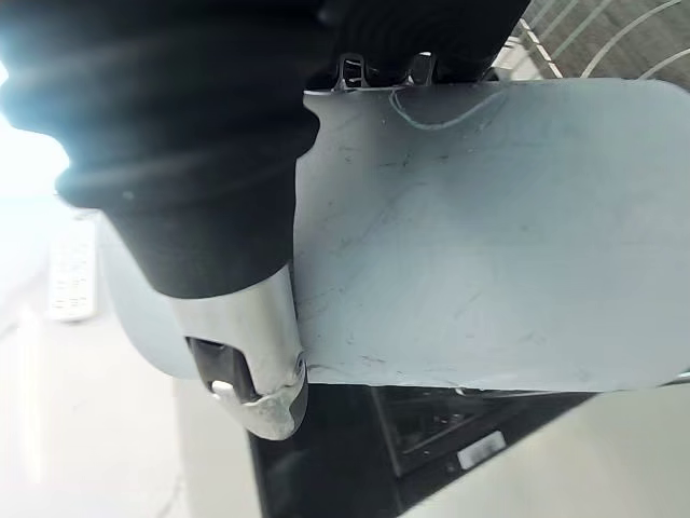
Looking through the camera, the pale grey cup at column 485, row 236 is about 7.6 cm away.
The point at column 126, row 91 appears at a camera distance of 4.1 cm.
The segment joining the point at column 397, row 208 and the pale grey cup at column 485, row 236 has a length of 2.2 cm.
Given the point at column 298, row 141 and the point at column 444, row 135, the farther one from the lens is the point at column 444, row 135.
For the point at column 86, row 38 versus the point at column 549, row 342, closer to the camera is the point at column 86, row 38.
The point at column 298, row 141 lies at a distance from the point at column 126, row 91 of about 2.4 cm.
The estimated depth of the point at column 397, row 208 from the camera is 7.6 cm.
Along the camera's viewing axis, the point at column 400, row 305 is 7.9 cm out.
